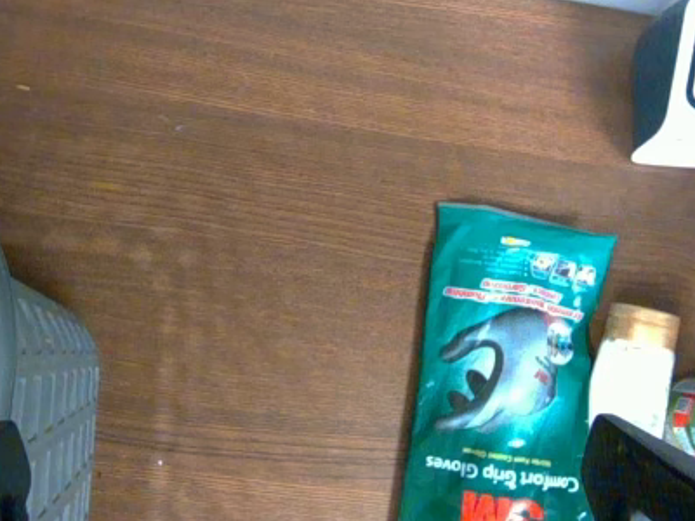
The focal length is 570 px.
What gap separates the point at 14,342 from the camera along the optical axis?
14.7 cm

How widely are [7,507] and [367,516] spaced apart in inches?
14.80

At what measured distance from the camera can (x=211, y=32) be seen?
45.9cm

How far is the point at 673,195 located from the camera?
19.68 inches

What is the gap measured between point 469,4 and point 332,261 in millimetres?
260

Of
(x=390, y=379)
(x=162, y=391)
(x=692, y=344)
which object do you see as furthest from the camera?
(x=692, y=344)

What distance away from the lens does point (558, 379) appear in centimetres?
43.5

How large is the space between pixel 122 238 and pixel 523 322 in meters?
0.314

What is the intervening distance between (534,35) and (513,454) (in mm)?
351

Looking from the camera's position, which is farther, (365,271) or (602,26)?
(602,26)

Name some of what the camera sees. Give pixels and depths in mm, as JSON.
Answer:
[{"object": "table", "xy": [308, 494], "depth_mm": 420}]

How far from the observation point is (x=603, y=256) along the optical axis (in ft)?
1.488

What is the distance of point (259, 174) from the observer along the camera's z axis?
449 mm

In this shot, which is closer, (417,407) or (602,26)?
(417,407)

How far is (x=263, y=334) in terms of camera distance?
431mm

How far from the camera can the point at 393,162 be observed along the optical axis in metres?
0.467

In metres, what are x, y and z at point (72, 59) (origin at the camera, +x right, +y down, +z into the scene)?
(-0.223, -0.163, 0.438)

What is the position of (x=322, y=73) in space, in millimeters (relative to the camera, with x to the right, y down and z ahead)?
(-22, -156, 469)
